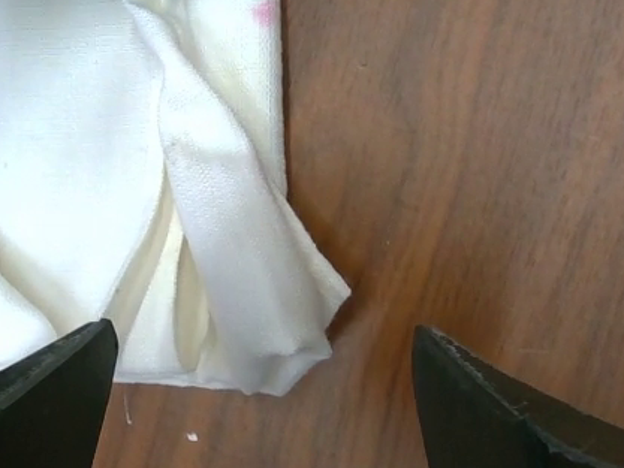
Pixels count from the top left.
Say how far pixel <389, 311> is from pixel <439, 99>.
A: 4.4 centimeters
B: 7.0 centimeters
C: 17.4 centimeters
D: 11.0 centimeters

B

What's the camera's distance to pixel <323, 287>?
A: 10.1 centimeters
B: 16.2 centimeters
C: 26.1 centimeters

B

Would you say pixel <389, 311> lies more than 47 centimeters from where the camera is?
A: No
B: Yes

A

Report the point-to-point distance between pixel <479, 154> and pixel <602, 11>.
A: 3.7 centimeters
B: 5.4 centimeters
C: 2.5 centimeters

B

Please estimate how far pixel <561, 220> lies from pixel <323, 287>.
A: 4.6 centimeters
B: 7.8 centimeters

B

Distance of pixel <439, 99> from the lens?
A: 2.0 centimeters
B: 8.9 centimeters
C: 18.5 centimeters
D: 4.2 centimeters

C

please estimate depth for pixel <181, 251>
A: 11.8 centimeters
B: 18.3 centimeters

B

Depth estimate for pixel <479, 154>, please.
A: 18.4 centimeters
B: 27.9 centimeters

A

